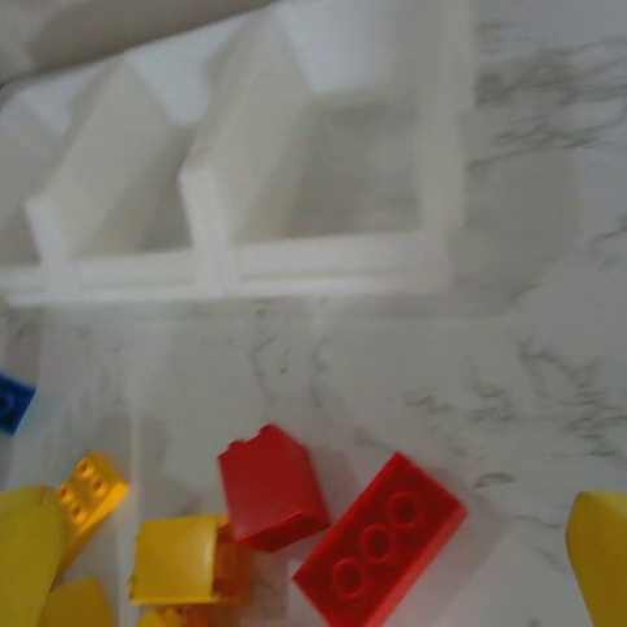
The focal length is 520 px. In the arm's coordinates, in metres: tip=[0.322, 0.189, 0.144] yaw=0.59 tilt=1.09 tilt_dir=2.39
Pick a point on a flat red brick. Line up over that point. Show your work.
Flat red brick: pixel (380, 538)
Going straight down, the gripper lands at: (451, 599)
Error right in the picture ≈ -0.020 m
Error up in the picture ≈ 0.019 m
Picture right, in the arm's axes = (cos(yaw), sin(yaw)) = (cos(0.59), sin(0.59)) = (0.831, 0.556)
Picture up, in the arm's axes = (-sin(yaw), cos(yaw)) = (-0.556, 0.831)
Move = error right · picture right + error up · picture up = -0.020 · (0.831, 0.556) + 0.019 · (-0.556, 0.831) = (-0.027, 0.005) m
Goal = tip + move = (0.322, 0.189) + (-0.027, 0.005) = (0.295, 0.194) m
Length of the move = √((-0.027)² + 0.005²) = 0.027 m
Lined up to begin with (within 0.02 m)? 0.027 ≥ 0.02, so no
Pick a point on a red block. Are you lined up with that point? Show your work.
Red block: pixel (274, 487)
Going straight down, the gripper lands at: (451, 599)
Error right in the picture ≈ -0.058 m
Error up in the picture ≈ 0.039 m
Picture right, in the arm's axes = (cos(yaw), sin(yaw)) = (cos(0.59), sin(0.59)) = (0.831, 0.556)
Picture up, in the arm's axes = (-sin(yaw), cos(yaw)) = (-0.556, 0.831)
Move = error right · picture right + error up · picture up = -0.058 · (0.831, 0.556) + 0.039 · (-0.556, 0.831) = (-0.070, 0.000) m
Goal = tip + move = (0.322, 0.189) + (-0.070, 0.000) = (0.252, 0.189) m
Length of the move = √((-0.070)² + 0.000²) = 0.070 m
Lined up (within 0.02 m)? 0.070 ≥ 0.02, so no
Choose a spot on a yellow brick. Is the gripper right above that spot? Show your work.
Yellow brick: pixel (183, 561)
Going straight down, the gripper lands at: (451, 599)
Error right in the picture ≈ -0.098 m
Error up in the picture ≈ 0.014 m
Picture right, in the arm's axes = (cos(yaw), sin(yaw)) = (cos(0.59), sin(0.59)) = (0.831, 0.556)
Picture up, in the arm's axes = (-sin(yaw), cos(yaw)) = (-0.556, 0.831)
Move = error right · picture right + error up · picture up = -0.098 · (0.831, 0.556) + 0.014 · (-0.556, 0.831) = (-0.089, -0.043) m
Goal = tip + move = (0.322, 0.189) + (-0.089, -0.043) = (0.233, 0.146) m
Length of the move = √((-0.089)² + (-0.043)²) = 0.099 m
Lined up (within 0.02 m)? 0.099 ≥ 0.02, so no
